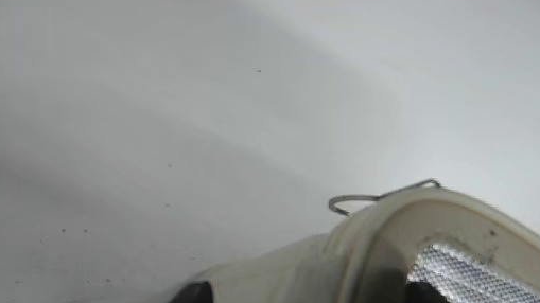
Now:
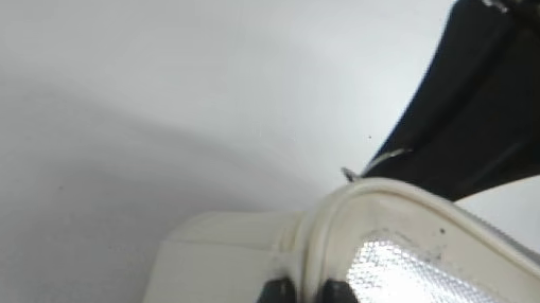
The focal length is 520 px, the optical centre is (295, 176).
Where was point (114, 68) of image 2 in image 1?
[247, 132]
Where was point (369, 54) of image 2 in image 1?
[476, 145]
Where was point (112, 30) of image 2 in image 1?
[249, 95]
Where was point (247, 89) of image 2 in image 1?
[365, 166]
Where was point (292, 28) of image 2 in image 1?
[408, 111]
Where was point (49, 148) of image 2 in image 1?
[182, 205]
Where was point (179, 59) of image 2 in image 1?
[306, 130]
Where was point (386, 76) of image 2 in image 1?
[490, 168]
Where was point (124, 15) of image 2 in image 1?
[261, 82]
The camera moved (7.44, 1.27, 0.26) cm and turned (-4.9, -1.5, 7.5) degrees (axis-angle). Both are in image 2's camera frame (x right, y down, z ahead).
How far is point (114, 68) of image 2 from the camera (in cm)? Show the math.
Same point in image 1: (247, 132)
Lens distortion: small
With the camera's turn undone = (247, 132) rotated by (4.9, 1.5, -7.5) degrees = (252, 93)
Disparity in x = 252 − 114 = 138 px
Pixels from centre = 252 − 295 = -43 px
Depth = (focal length × move right − pixels from centre × move ahead) ÷ disparity = (520 × 7.44 − (-43) × 0.26) ÷ 138 = (3868.8 − (-11.18)) ÷ 138 = 3879.98 ÷ 138 = 28.1 cm
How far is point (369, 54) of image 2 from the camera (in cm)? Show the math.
Same point in image 1: (476, 145)
Lens distortion: small
With the camera's turn undone = (476, 145) rotated by (4.9, 1.5, -7.5) degrees = (485, 75)
Disparity in x = 485 − 369 = 116 px
Pixels from centre = 485 − 295 = 190 px
Depth = (focal length × move right − pixels from centre × move ahead) ÷ disparity = (520 × 7.44 − 190 × 0.26) ÷ 116 = (3868.8 − 49.4) ÷ 116 = 3819.4 ÷ 116 = 32.9 cm
